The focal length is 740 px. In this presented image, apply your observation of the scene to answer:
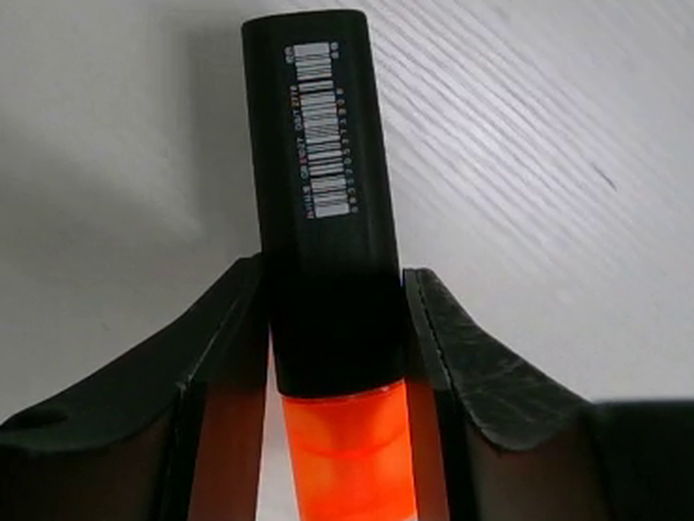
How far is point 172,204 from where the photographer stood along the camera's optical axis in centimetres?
16.4

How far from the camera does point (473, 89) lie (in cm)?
17.7

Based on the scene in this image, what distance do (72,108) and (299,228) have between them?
5.8cm

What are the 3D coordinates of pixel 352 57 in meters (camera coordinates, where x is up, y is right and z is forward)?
(0.038, 0.001, 0.134)

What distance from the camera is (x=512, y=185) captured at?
18.7 centimetres

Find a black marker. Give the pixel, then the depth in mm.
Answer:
(324, 170), 136 mm

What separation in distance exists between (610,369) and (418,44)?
10.7 centimetres

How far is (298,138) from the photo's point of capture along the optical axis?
134 millimetres

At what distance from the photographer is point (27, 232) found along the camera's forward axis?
15.7 cm

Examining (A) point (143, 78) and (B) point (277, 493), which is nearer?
(B) point (277, 493)

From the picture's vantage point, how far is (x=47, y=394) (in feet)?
0.547

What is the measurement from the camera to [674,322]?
0.212 m

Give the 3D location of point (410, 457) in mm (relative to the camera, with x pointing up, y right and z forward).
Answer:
(-9, 3, 34)

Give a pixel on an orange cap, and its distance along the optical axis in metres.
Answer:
(348,461), 0.044 metres

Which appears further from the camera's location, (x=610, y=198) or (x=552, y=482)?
(x=610, y=198)

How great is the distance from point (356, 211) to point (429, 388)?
5.8 cm

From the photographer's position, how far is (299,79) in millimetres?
133

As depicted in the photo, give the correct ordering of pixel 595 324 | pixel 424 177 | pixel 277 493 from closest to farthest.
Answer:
1. pixel 277 493
2. pixel 424 177
3. pixel 595 324

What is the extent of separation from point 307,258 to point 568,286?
92mm
